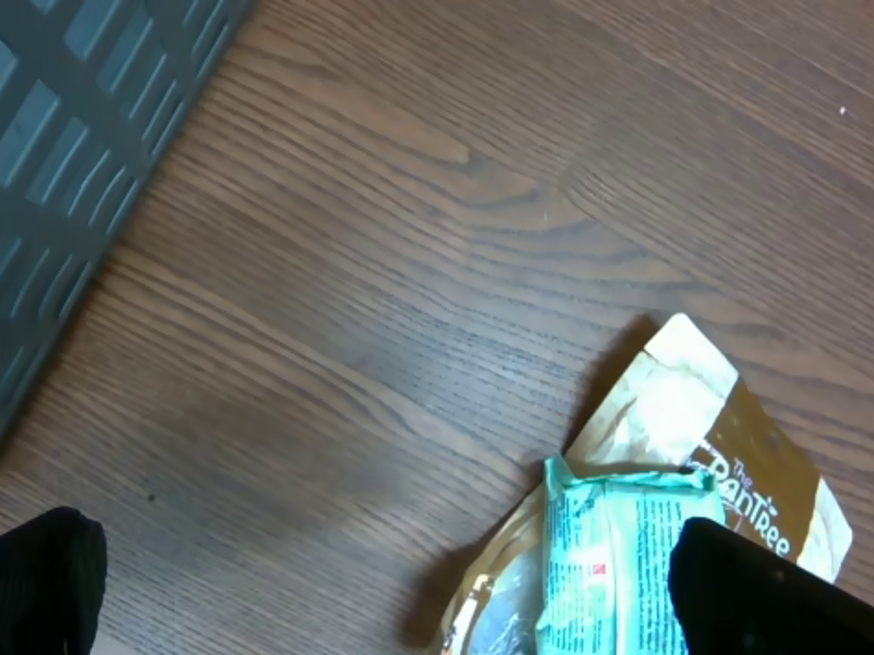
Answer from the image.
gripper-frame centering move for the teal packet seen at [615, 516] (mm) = 98 right, then 107 down
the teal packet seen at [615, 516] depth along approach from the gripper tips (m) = 0.12
